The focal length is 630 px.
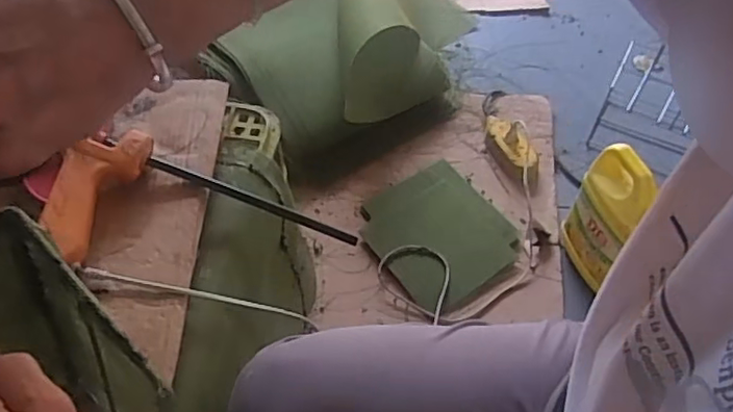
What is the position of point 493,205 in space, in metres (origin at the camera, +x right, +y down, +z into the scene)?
(0.209, -0.001, 1.043)

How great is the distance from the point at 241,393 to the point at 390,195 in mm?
657

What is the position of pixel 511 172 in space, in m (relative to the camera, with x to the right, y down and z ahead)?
(0.246, -0.057, 1.072)

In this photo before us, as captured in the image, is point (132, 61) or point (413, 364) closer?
point (132, 61)

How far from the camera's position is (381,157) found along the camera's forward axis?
3.573ft

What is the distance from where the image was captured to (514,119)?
1.16 meters

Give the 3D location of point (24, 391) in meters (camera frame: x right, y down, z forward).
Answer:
(-0.140, 0.076, 0.259)

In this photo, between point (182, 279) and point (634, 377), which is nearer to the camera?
point (634, 377)

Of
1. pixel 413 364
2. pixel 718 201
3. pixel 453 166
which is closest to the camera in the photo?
pixel 718 201

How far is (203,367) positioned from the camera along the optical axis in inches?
23.32

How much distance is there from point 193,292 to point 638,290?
40.4 centimetres

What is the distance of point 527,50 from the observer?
1258 mm

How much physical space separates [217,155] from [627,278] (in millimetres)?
479

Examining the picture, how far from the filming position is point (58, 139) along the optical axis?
0.27 meters

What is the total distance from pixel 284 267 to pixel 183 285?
21.1 cm

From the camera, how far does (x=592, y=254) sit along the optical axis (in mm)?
915

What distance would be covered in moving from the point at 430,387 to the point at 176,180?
35.9 centimetres

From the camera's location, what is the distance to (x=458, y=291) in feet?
3.14

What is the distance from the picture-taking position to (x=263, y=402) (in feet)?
1.32

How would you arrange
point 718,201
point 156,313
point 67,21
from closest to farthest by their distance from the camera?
point 67,21 < point 718,201 < point 156,313

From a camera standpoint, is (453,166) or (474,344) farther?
(453,166)

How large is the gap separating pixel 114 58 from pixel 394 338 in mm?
277

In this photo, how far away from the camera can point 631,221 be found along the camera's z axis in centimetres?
81.9
